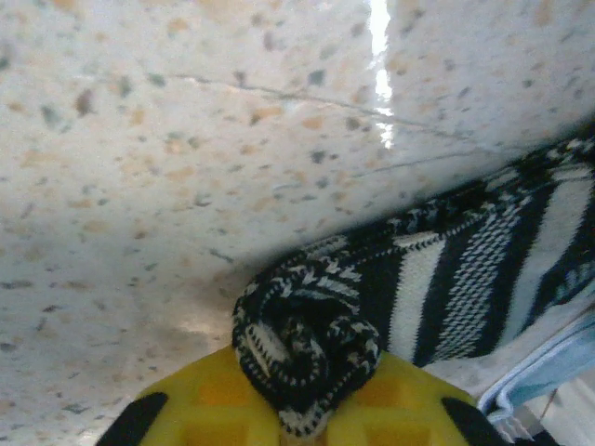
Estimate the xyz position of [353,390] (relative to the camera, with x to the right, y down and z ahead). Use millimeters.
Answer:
(10, 30, 64)

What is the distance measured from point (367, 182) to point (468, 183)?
30 millimetres

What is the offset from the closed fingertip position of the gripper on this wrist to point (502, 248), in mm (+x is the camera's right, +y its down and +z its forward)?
(52, -27, 1)

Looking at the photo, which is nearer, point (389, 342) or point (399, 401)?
point (399, 401)

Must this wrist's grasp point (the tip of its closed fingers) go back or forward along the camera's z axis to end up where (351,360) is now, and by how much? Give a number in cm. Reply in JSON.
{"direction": "back", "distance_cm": 2.5}

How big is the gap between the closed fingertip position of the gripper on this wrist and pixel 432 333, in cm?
4.4

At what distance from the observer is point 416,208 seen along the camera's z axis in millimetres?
83

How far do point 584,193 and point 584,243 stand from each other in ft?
0.10

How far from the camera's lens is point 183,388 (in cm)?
6.6

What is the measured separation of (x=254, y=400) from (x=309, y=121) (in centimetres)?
4.9

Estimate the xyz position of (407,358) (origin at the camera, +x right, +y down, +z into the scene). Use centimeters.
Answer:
(3.6, 4.4, 11.7)

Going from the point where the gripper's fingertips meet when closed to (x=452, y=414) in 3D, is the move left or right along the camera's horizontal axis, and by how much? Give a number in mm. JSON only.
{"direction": "right", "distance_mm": 23}

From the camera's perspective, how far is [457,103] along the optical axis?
0.07 meters

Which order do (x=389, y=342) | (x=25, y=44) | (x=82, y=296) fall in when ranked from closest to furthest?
(x=25, y=44) < (x=82, y=296) < (x=389, y=342)

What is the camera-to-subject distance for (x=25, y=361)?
6.8 cm

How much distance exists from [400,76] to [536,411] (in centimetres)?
51.8

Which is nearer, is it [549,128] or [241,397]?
[241,397]

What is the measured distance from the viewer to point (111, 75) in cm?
4.4

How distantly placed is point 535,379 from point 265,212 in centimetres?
26.7

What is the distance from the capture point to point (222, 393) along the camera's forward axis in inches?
2.73

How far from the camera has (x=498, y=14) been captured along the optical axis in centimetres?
6.0

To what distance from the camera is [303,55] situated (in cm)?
5.2

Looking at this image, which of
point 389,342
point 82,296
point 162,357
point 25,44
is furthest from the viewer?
point 389,342

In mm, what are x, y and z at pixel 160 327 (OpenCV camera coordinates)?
(-29, 23, 77)

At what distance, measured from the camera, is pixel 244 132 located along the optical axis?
5.6cm

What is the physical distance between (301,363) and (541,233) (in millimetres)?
76

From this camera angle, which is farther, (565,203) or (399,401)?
(565,203)
